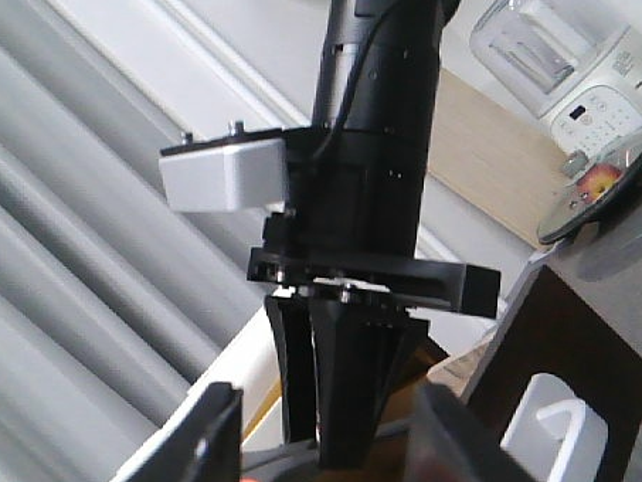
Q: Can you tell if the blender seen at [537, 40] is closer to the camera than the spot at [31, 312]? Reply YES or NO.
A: NO
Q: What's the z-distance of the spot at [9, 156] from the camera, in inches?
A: It's 40 in away.
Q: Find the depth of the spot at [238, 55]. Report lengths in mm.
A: The depth is 1285 mm.
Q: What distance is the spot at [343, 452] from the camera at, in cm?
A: Around 30 cm.
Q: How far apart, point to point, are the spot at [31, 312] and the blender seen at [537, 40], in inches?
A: My estimate is 41 in.
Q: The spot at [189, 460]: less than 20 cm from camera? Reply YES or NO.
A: YES
